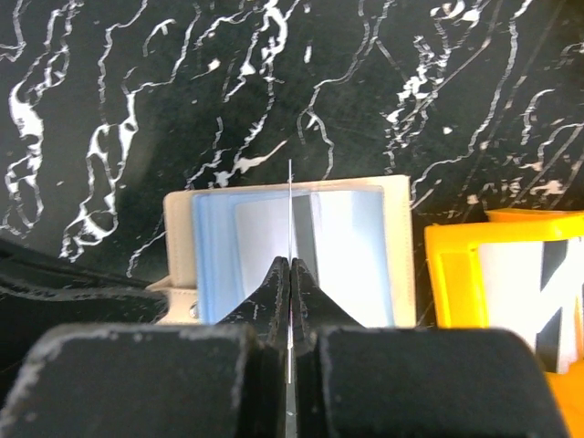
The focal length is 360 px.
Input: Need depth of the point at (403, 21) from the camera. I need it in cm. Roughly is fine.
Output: 23 centimetres.
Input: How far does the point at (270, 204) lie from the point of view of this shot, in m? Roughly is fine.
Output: 0.20 metres.
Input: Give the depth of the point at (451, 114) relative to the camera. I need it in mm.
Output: 231 millimetres.
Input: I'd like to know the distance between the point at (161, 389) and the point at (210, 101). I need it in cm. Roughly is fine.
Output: 22 centimetres.
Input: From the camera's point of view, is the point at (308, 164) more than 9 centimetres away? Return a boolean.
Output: True
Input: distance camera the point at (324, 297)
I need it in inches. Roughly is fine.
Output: 4 inches.
